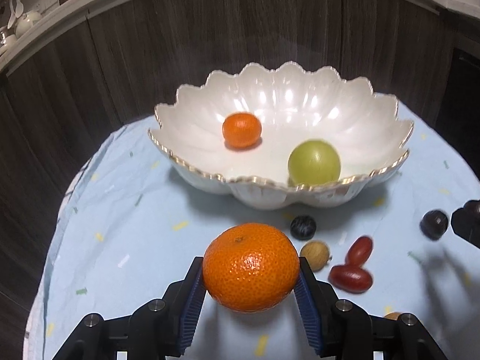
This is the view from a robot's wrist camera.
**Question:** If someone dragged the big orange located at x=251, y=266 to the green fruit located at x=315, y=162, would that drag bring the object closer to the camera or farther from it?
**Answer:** farther

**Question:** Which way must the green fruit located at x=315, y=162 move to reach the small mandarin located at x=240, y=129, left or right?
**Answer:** left

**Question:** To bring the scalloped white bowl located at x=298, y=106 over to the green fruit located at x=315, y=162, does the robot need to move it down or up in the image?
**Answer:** down

